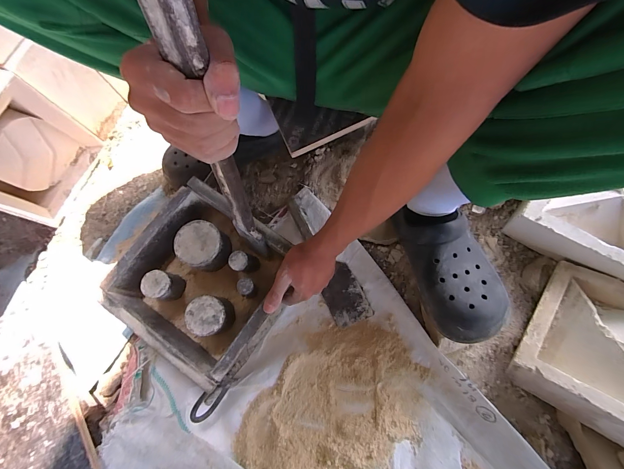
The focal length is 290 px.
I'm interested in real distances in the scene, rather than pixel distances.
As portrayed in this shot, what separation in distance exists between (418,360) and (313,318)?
0.628 ft

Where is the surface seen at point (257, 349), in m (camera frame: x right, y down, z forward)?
(-0.097, 0.206, 0.521)

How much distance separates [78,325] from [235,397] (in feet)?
1.052

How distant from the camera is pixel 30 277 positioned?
56.4cm

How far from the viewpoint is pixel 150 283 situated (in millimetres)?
441

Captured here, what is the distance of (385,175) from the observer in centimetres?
24.4

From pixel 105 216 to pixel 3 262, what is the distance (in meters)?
0.217

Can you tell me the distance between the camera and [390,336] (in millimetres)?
507

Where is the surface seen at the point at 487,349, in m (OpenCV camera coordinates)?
(0.298, 0.194, 0.492)

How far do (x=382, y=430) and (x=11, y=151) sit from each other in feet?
2.516

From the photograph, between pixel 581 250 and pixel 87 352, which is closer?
pixel 581 250

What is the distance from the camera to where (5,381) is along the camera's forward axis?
1.549ft

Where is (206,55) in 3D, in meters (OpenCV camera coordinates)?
(-0.067, -0.113, 0.184)

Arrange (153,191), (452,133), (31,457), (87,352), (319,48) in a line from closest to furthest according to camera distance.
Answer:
1. (452,133)
2. (319,48)
3. (31,457)
4. (87,352)
5. (153,191)

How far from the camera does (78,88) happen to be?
1.804ft

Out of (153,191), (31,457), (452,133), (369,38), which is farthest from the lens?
(153,191)

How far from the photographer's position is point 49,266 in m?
0.572

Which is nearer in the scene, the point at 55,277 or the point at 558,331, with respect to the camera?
the point at 558,331

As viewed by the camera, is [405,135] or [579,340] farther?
[579,340]

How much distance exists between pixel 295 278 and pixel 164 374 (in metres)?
0.324

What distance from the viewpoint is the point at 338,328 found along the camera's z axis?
52.9 centimetres

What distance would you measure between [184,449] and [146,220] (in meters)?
0.410

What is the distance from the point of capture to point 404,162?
0.739 feet
